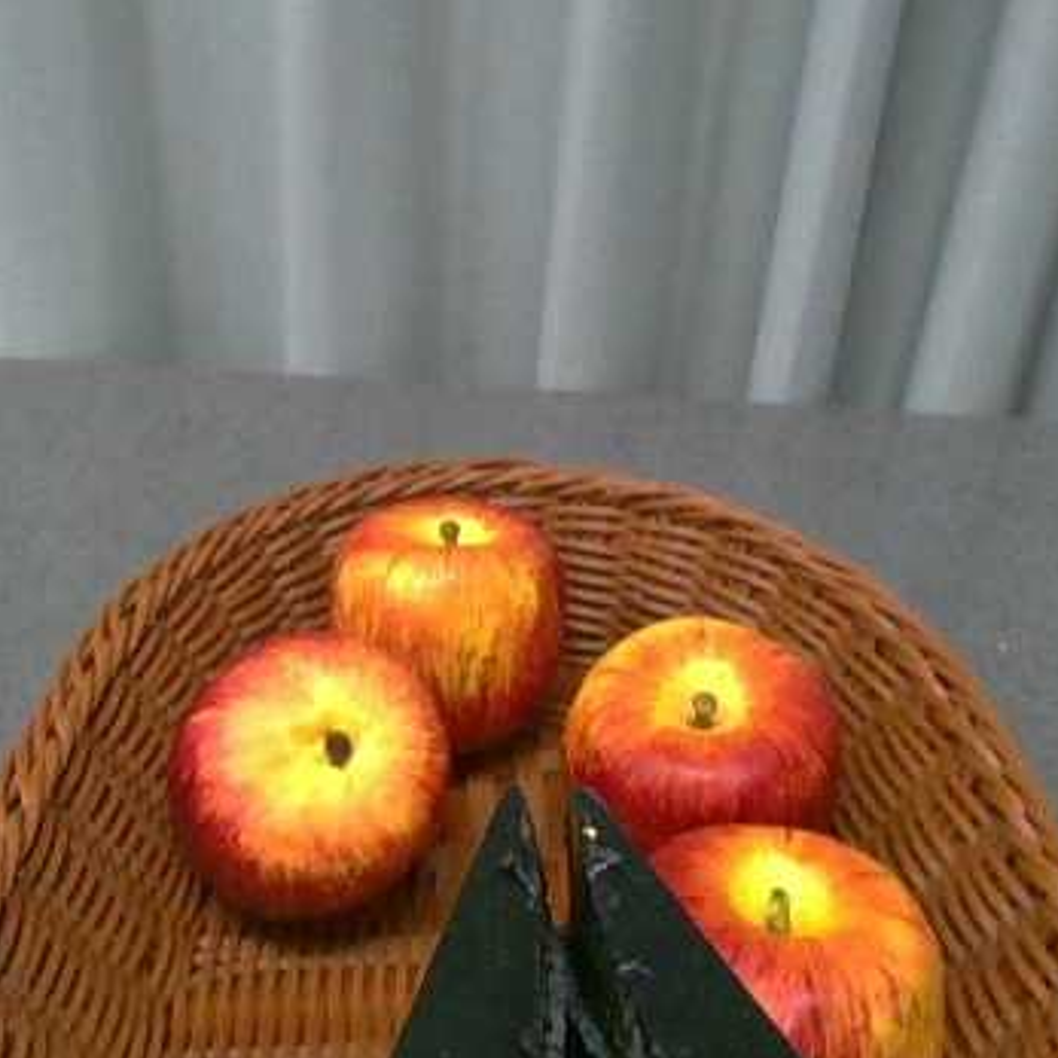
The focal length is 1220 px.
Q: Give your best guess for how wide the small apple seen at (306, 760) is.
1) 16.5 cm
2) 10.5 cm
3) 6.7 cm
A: 3
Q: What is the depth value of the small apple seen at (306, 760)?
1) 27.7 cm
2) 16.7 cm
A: 1
